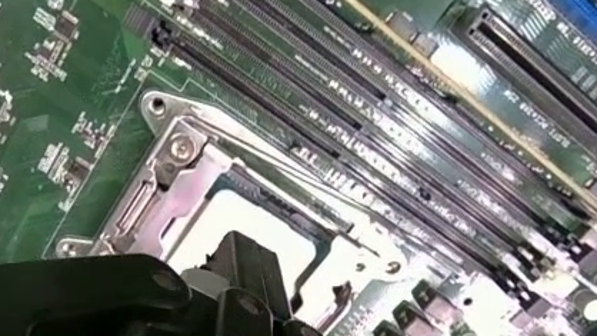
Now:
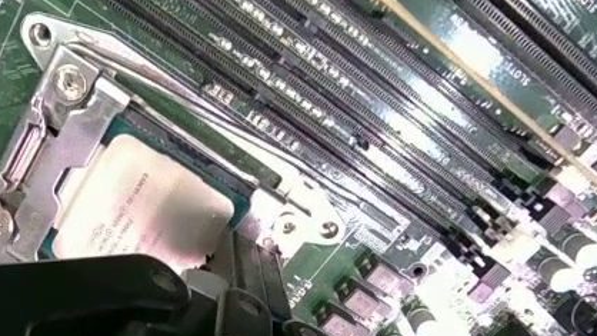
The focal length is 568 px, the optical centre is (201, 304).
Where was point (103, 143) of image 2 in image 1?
[207, 197]
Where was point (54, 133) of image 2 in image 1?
[164, 189]
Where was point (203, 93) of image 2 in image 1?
[291, 154]
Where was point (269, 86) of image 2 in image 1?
[348, 149]
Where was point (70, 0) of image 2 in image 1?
[184, 79]
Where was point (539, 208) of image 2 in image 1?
[577, 250]
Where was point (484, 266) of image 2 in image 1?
[529, 300]
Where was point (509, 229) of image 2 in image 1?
[549, 267]
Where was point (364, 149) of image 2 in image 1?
[427, 200]
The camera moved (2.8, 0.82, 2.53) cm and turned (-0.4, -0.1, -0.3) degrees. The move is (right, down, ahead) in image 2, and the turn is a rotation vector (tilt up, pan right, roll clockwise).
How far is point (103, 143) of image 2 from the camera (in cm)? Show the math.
In image 1: (207, 197)
Lens distortion: small
Corrected for the turn = (207, 197) rotated by (0.4, 0.1, 0.3) degrees = (209, 193)
Disparity in x = 209 − 103 = 106 px
Pixels from centre = 209 − 201 = 8 px
Depth = (focal length × move right − pixels from centre × move ahead) ÷ disparity = (568 × 2.8 − 8 × 2.53) ÷ 106 = (1590.4 − 20.24) ÷ 106 = 1570.16 ÷ 106 = 14.8 cm
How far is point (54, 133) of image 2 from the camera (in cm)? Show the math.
In image 1: (164, 189)
Lens distortion: small
Corrected for the turn = (164, 189) rotated by (0.4, 0.1, 0.3) degrees = (166, 185)
Disparity in x = 166 − 54 = 112 px
Pixels from centre = 166 − 201 = -35 px
Depth = (focal length × move right − pixels from centre × move ahead) ÷ disparity = (568 × 2.8 − (-35) × 2.53) ÷ 112 = (1590.4 − (-88.55)) ÷ 112 = 1678.95 ÷ 112 = 15.0 cm
